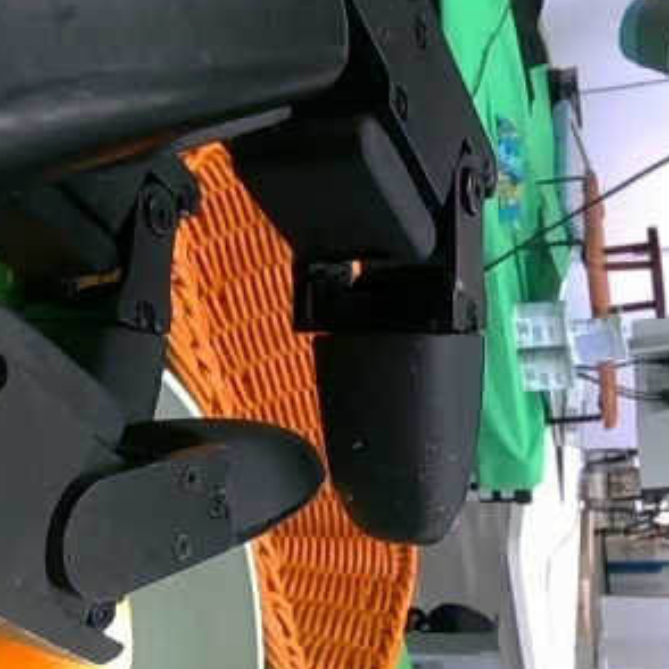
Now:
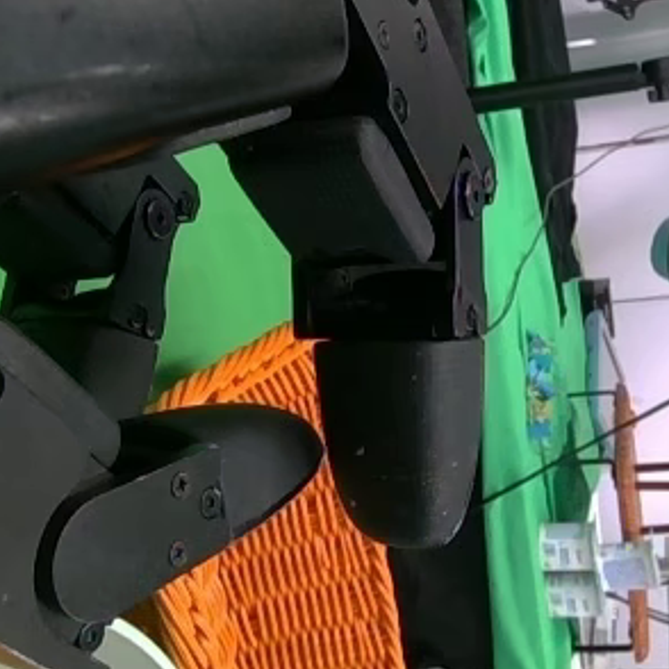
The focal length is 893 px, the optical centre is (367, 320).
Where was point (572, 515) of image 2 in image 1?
[543, 295]
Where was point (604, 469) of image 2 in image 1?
[573, 251]
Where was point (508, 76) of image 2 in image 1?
out of view
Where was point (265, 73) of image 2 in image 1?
on the gripper
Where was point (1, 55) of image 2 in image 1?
on the gripper
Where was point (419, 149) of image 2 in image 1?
on the gripper
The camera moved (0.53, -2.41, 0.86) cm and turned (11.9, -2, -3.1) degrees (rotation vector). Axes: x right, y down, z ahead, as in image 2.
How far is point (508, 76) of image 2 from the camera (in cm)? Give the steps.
Same point in image 1: out of view, so can't triangulate
Estimated depth ≈ 95.3 cm
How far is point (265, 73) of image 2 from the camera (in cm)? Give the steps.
Same point in image 1: it moves with the camera, so can't triangulate
Estimated depth ≈ 9.0 cm
